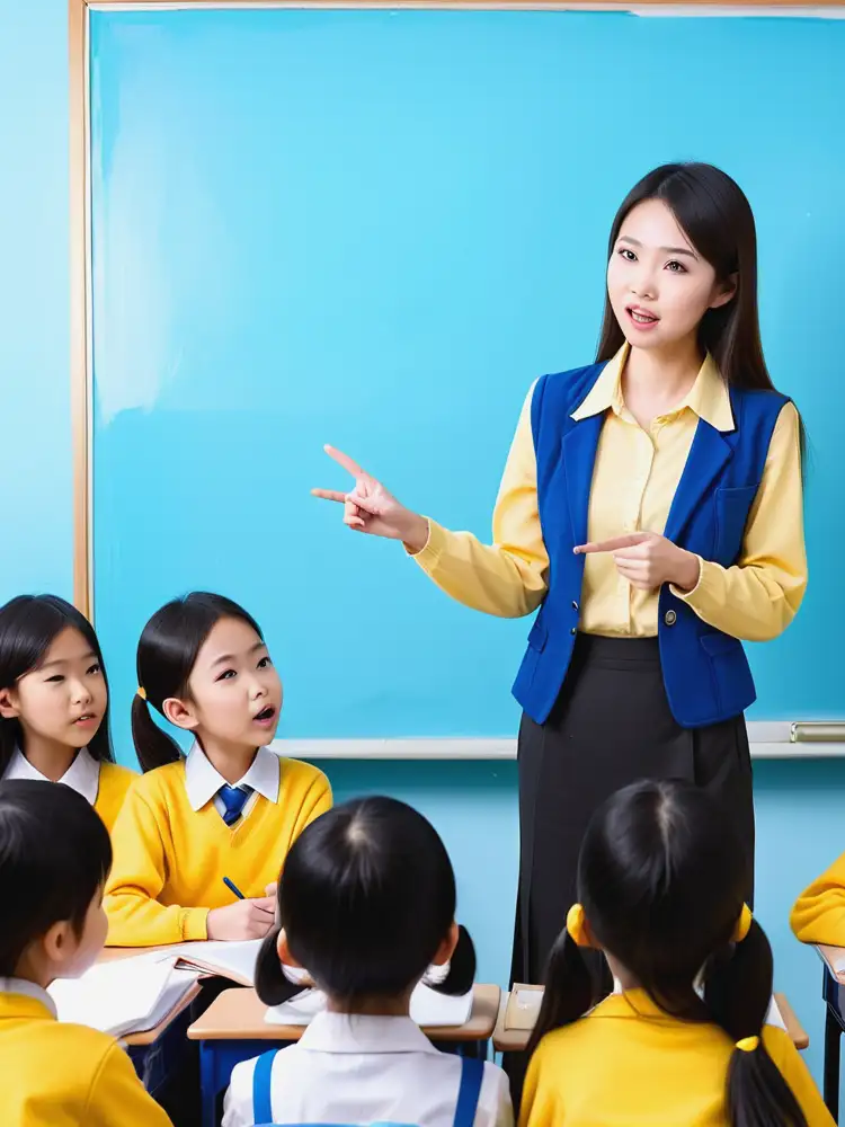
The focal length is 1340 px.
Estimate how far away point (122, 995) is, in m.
1.61
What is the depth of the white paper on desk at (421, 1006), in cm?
154.8
